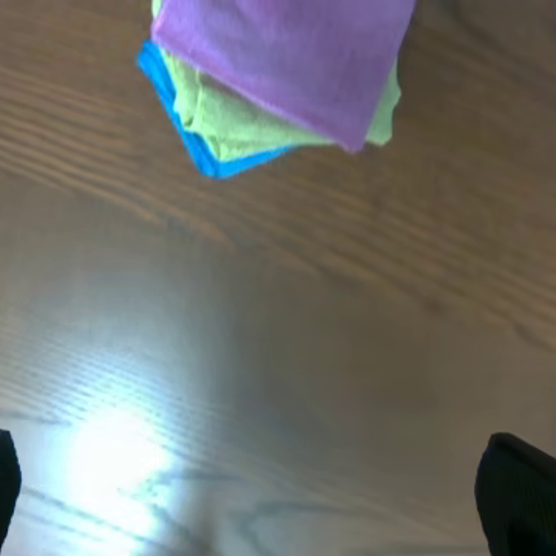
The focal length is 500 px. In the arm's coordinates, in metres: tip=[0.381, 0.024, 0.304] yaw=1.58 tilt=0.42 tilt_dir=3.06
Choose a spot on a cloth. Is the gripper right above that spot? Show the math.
Cloth: pixel (216, 169)
Spot straight below the gripper: (226, 304)
Error right in the picture ≈ -0.008 m
Error up in the picture ≈ 0.103 m
Picture right, in the arm's axes = (cos(yaw), sin(yaw)) = (cos(1.58), sin(1.58)) = (-0.009, 1.000)
Picture up, in the arm's axes = (-sin(yaw), cos(yaw)) = (-1.000, -0.009)
Move = error right · picture right + error up · picture up = -0.008 · (-0.009, 1.000) + 0.103 · (-1.000, -0.009) = (-0.103, -0.009) m
Target = tip + move = (0.381, 0.024) + (-0.103, -0.009) = (0.278, 0.015) m
Distance to move = √((-0.103)² + (-0.009)²) = 0.103 m
Lined up (within 0.02 m)? 0.103 ≥ 0.02, so no
